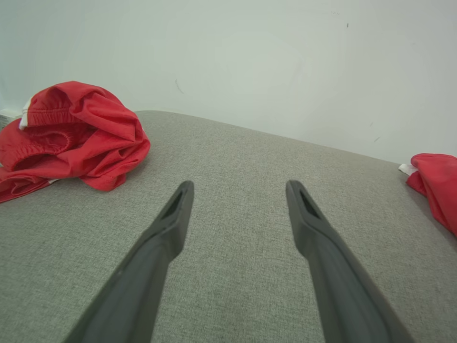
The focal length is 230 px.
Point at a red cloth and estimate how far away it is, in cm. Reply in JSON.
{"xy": [68, 111], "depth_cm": 24.3}
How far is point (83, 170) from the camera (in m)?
0.240
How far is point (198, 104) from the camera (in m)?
0.649
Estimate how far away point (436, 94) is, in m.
0.547
